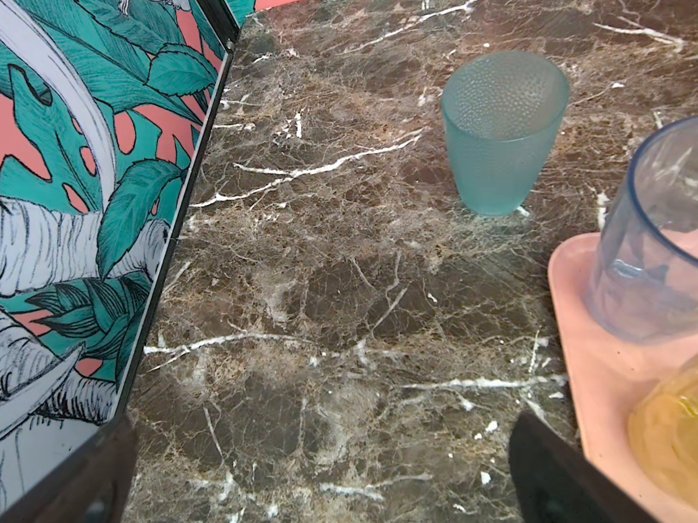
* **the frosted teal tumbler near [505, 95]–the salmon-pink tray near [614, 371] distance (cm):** 19.2
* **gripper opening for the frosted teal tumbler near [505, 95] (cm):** 7.4
